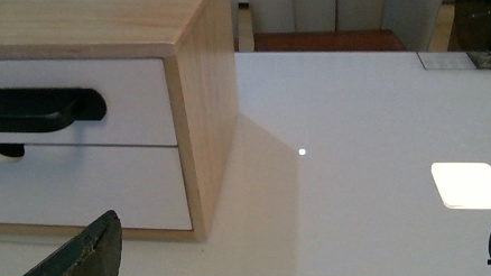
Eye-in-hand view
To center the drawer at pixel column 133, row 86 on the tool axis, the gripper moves 0.113 m left and 0.076 m down.
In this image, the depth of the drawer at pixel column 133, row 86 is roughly 0.348 m.
